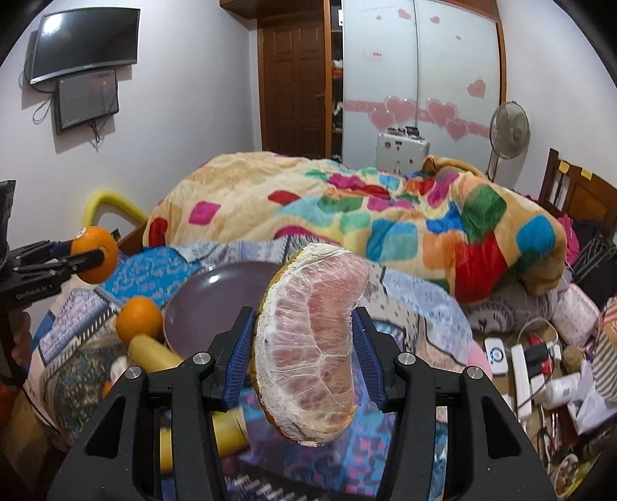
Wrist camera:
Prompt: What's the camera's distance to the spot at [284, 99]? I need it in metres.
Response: 2.240 metres from the camera.

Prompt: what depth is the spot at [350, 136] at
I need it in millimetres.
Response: It's about 1800 millimetres away.

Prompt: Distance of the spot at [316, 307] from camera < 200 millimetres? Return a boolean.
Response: True

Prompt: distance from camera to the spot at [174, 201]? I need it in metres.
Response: Around 0.707 metres.

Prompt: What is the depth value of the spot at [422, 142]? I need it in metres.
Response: 1.325 metres or so.

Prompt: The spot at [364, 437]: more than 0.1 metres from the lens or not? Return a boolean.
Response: True

